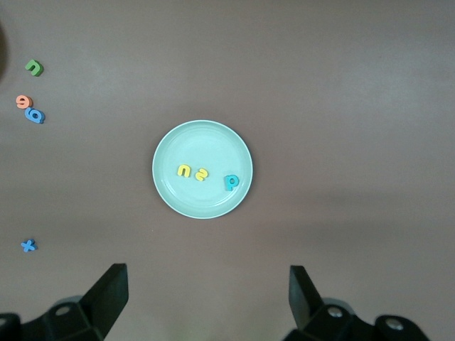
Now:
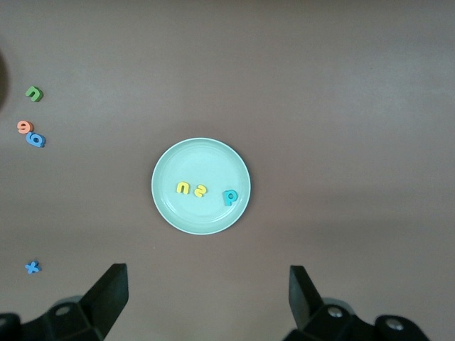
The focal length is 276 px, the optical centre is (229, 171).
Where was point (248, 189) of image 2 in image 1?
[250, 174]
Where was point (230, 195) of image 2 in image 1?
[232, 179]
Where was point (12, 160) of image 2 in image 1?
[10, 136]
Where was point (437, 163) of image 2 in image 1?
[440, 156]
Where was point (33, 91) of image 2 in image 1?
[33, 65]
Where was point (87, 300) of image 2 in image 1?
on the gripper
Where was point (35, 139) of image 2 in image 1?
[34, 115]
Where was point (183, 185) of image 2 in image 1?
[184, 167]
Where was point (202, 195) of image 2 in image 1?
[203, 178]
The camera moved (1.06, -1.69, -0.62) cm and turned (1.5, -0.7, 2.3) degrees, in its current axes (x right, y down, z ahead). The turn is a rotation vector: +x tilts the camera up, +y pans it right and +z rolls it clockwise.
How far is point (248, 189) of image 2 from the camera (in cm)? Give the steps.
Match in image 1: (250, 174)
Lens distortion: small
With the camera's turn undone = (250, 174) rotated by (-1.5, 0.7, -2.3) degrees = (254, 180)
Parallax in y = 180 − 189 = -9 px, too small to triangulate
Depth ≈ 55.5 cm
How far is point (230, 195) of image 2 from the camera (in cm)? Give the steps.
Match in image 1: (232, 179)
Lens distortion: small
With the camera's turn undone = (232, 179) rotated by (-1.5, 0.7, -2.3) degrees = (236, 186)
Parallax in y = 186 − 195 = -9 px, too small to triangulate
Depth ≈ 57.1 cm
